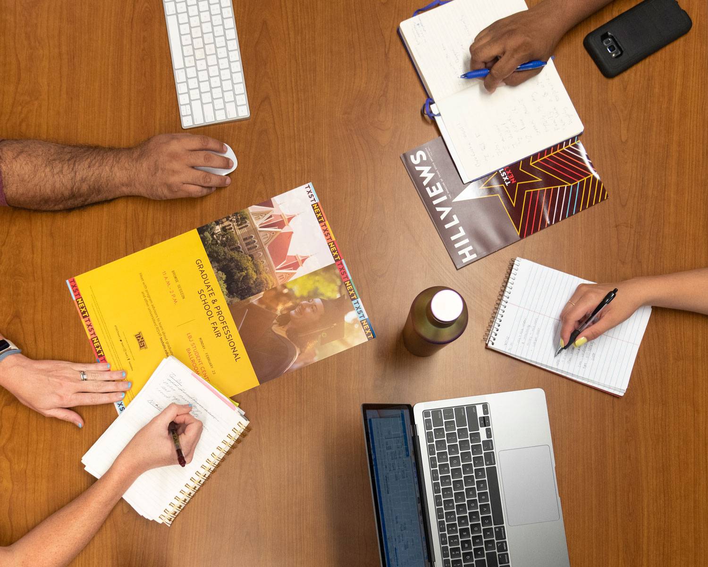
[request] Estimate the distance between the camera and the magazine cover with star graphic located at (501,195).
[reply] 110.5 cm
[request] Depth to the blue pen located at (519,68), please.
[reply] 109.5 cm
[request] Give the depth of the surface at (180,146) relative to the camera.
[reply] 109.8 cm
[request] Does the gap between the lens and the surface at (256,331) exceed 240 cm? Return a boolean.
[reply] false
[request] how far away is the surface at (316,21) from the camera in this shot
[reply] 114.5 cm
